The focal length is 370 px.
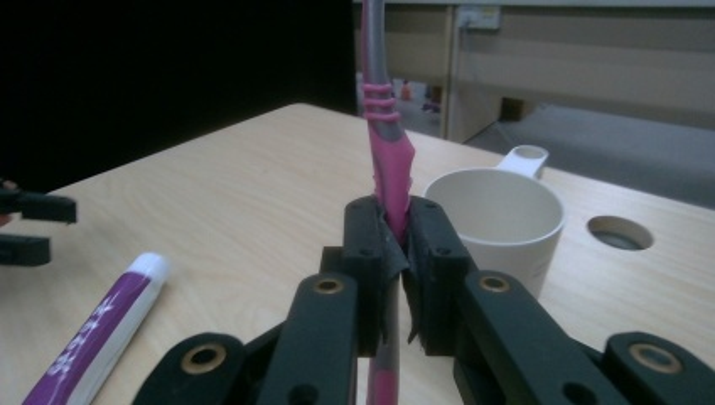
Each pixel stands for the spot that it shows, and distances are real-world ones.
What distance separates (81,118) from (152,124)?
0.20 meters

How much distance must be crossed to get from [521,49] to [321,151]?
1267 mm

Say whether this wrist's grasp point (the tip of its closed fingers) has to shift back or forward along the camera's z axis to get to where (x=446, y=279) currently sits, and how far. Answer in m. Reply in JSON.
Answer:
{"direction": "back", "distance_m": 0.036}

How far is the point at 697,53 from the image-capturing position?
1.09 m

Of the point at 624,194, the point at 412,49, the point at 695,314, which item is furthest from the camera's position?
the point at 412,49

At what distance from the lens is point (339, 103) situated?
1.54m

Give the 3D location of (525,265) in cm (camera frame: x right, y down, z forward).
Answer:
(8.3, 3.1, 18.0)

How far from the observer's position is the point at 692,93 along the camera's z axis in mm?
1138

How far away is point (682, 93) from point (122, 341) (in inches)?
61.30

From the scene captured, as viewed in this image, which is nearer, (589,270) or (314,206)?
(589,270)

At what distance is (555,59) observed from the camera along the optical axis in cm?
135.0

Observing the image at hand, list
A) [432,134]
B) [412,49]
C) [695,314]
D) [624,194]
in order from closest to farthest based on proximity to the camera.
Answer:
[695,314]
[624,194]
[412,49]
[432,134]

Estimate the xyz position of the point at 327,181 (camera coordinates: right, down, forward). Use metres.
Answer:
(-0.033, -0.024, 0.421)

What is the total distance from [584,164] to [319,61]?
1260 mm

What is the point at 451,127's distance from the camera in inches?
70.23

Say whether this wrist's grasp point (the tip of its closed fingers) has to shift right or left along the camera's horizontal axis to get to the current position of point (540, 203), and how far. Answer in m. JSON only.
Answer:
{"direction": "right", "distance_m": 0.097}

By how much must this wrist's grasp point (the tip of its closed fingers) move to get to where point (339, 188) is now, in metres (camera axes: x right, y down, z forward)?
(-0.028, -0.023, 0.295)

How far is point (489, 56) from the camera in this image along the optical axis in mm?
1517

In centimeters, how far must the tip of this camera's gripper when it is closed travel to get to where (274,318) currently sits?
18.1

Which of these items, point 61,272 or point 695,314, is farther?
point 61,272

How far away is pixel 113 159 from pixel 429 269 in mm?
1359

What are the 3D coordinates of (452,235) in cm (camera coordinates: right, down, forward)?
(2.2, 0.8, 8.5)

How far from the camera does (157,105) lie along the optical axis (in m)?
1.21

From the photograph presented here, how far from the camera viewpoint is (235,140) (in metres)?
0.53

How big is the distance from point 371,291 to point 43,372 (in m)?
0.28

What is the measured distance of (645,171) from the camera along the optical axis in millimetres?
1580

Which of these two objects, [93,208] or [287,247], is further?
[93,208]
